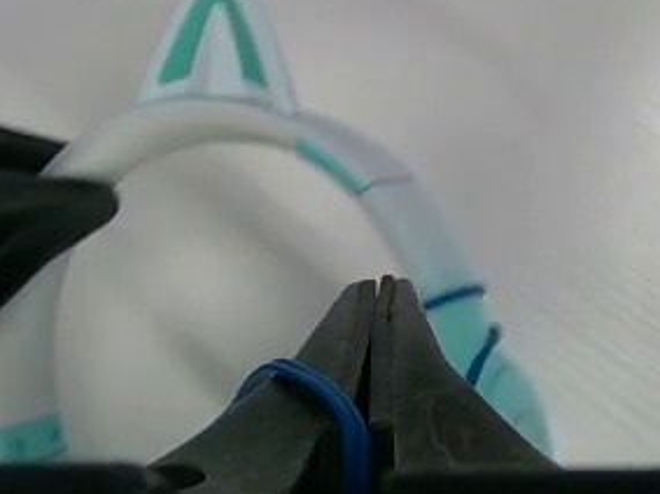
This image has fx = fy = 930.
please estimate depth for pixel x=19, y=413 Estimated at 12.3 inches.
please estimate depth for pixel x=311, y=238 Estimated at 15.7 inches.
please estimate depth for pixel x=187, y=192 Estimated at 16.2 inches.
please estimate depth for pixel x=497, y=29 Estimated at 15.1 inches.
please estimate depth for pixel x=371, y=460 Estimated at 3.2 inches.
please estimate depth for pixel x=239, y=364 Estimated at 15.9 inches.
